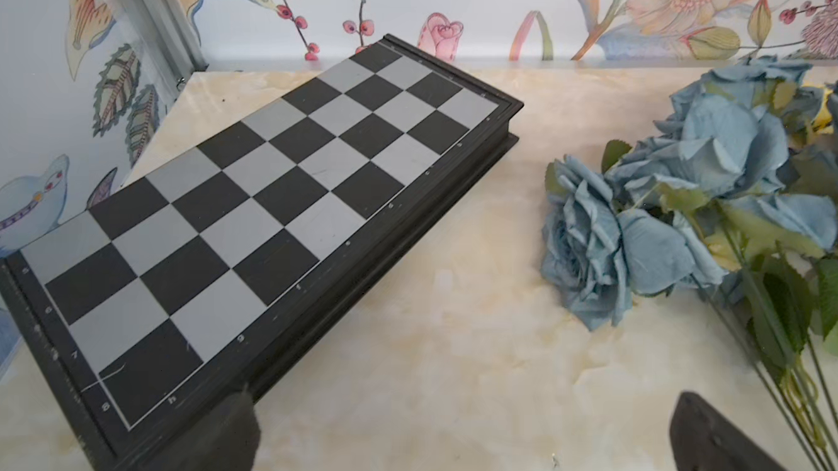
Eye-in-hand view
**For the checkerboard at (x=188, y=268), what's the left/right correction for the gripper, in meters? A rough figure will do. Use signs: + is left.**
0.16

**Along the gripper's forward direction, how far do the fingertips have left to the checkerboard, in meters? A rough figure will do.**
0.13

